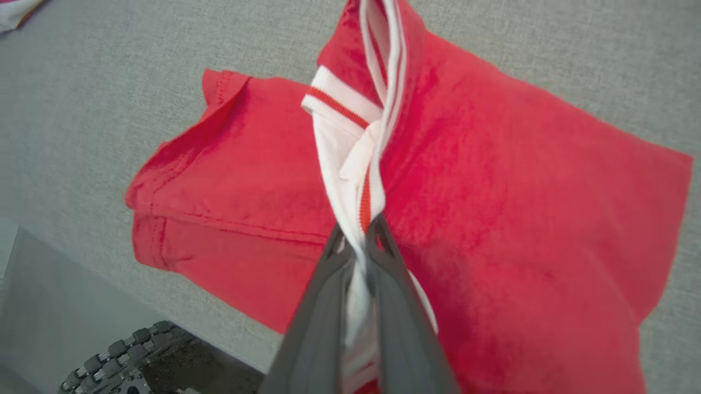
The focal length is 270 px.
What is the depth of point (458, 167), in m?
0.132
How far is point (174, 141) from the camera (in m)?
0.162
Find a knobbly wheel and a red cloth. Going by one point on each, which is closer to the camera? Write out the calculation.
Knobbly wheel: pixel (120, 356), depth ≈ 39.1 cm
Red cloth: pixel (493, 191), depth ≈ 12.8 cm
Compare the depths: 12.8 < 39.1
Closer to the camera: red cloth
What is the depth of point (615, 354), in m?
0.110
